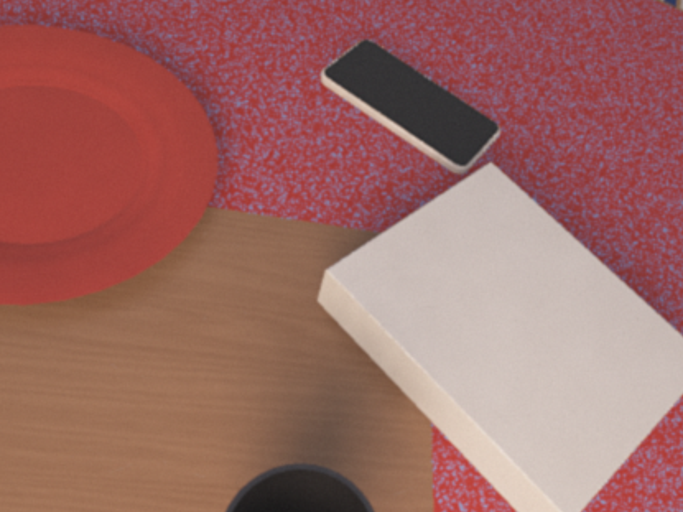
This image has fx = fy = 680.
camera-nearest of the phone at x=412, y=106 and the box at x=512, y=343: the box
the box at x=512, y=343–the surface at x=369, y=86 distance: 27.9 cm
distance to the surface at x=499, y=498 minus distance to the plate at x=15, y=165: -8.2 cm
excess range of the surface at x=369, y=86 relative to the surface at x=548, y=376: 17.9 cm
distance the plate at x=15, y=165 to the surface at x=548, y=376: 39.8 cm
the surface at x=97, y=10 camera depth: 61.8 cm
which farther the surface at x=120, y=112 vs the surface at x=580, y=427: the surface at x=120, y=112
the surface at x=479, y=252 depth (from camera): 48.5 cm
